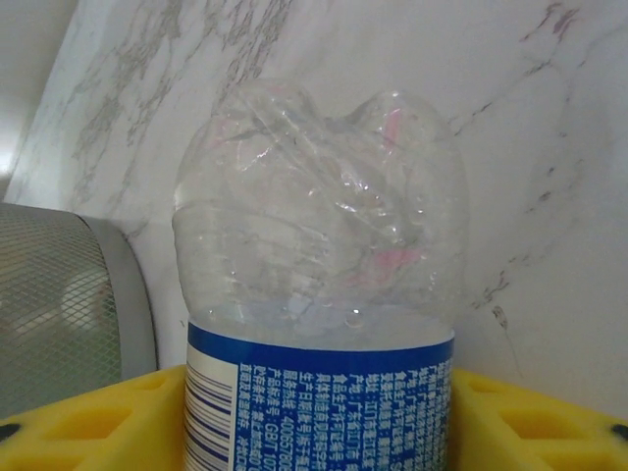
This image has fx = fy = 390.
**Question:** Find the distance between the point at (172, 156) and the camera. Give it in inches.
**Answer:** 7.9 in

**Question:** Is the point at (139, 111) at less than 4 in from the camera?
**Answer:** no

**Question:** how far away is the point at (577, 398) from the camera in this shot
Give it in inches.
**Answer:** 3.1 in

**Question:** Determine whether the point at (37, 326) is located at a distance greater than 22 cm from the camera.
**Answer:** no

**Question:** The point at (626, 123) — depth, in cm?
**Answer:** 7.9 cm

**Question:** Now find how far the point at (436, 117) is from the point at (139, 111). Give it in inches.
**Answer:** 7.5 in

